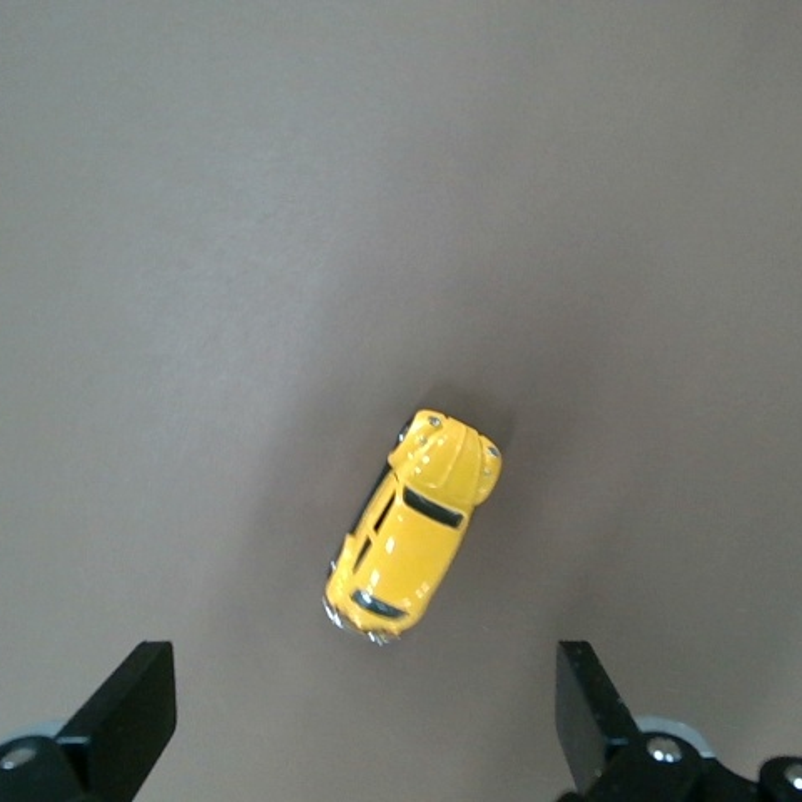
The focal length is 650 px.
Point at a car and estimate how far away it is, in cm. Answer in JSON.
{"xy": [413, 530], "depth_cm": 27.7}
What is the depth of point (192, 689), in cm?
30.7
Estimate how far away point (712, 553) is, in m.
0.329
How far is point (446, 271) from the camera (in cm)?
29.6
